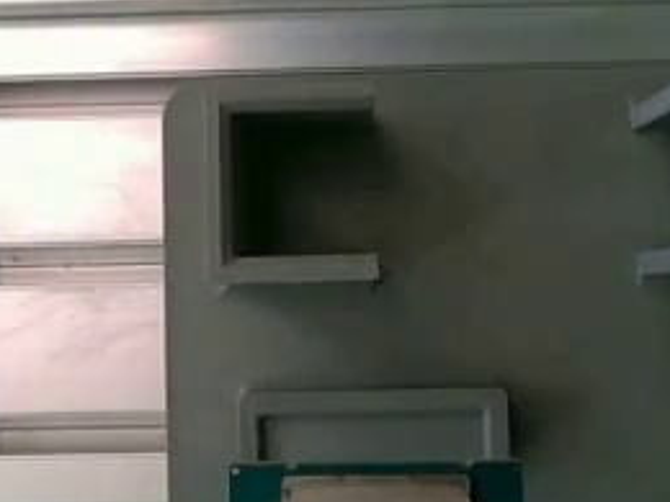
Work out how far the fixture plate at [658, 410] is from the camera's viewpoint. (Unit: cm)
23.3 cm
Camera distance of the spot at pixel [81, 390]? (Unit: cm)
24.0 cm
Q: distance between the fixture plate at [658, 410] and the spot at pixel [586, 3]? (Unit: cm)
9.6 cm
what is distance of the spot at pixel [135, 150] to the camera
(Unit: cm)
24.1 cm
